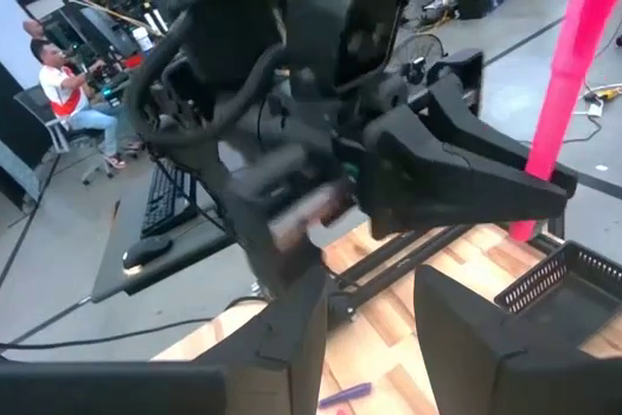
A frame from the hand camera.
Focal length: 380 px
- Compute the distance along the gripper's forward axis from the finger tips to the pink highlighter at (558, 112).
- 4.6 centimetres
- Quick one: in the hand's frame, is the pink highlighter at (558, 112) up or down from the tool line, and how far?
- up: 4.3 centimetres
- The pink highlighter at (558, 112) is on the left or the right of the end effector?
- right
